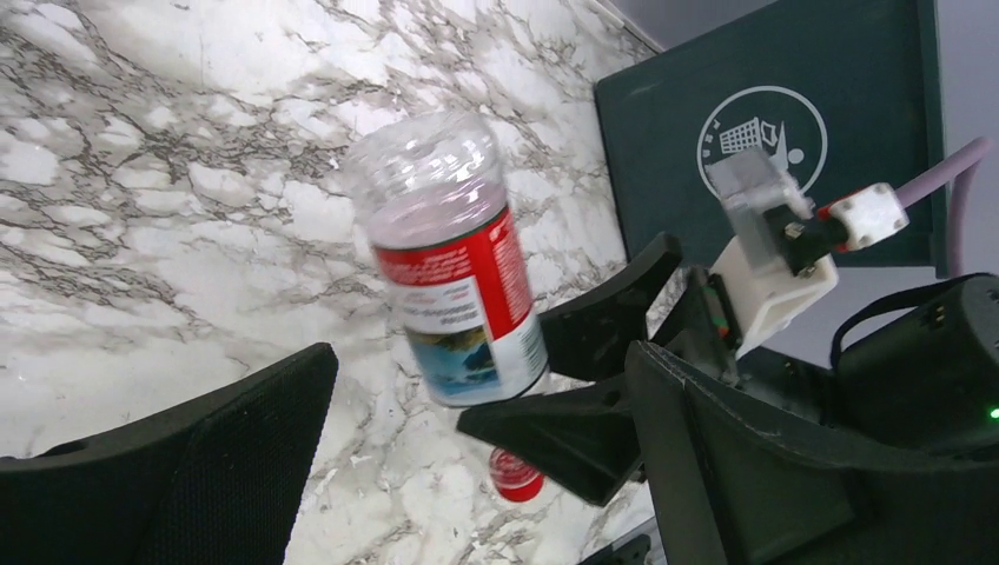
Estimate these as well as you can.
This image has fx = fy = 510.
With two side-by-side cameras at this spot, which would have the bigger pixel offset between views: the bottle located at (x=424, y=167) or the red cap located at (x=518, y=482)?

The bottle.

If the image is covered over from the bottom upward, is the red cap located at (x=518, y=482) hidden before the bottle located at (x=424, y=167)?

Yes.

